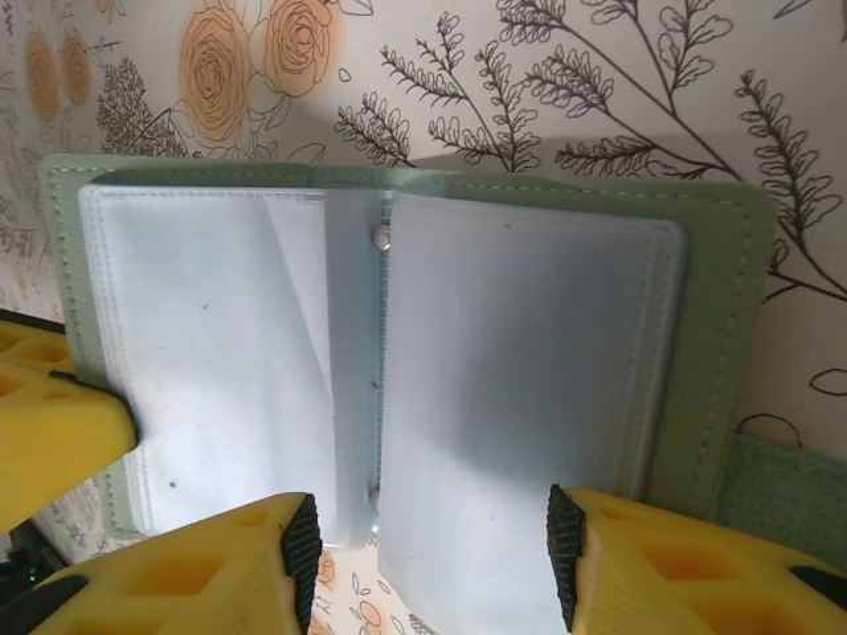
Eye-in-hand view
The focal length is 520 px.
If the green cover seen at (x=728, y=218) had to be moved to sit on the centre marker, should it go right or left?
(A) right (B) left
(B) left
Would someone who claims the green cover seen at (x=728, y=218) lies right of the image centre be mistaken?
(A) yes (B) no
(B) no
